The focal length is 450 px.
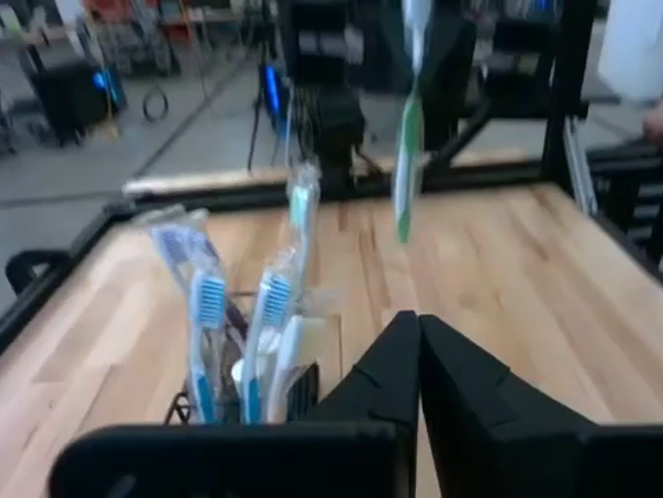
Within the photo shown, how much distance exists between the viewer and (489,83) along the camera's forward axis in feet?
1.01

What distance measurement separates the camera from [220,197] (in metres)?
0.72

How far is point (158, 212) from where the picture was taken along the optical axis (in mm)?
708

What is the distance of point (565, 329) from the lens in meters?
0.43

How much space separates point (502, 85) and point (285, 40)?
15.8 centimetres

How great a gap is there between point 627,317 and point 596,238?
6.04 inches

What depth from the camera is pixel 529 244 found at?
22.23 inches

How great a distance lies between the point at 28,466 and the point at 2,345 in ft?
0.55

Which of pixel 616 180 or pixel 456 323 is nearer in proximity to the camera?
pixel 456 323

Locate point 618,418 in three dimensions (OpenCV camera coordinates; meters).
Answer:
(0.239, 0.141, 0.347)

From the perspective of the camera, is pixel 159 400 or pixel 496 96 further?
pixel 159 400

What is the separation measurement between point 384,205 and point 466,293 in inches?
9.17

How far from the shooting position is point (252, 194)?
721 millimetres

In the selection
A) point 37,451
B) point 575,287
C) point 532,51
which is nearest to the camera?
point 532,51

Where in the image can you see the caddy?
(303, 393)

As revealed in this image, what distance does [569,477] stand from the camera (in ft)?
0.12

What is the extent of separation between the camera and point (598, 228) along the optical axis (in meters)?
0.58

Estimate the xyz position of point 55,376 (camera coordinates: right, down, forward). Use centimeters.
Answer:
(-26.4, 12.3, 45.5)
